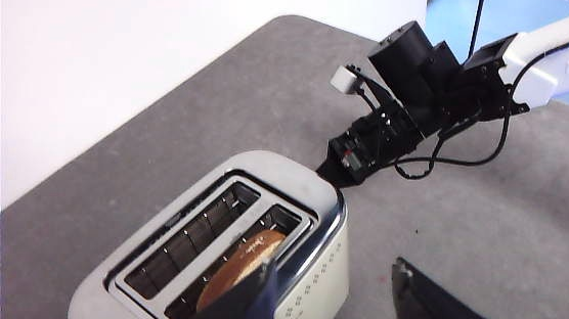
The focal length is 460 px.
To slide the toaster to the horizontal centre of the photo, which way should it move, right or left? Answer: Right.
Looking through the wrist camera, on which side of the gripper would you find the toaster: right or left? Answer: Left.
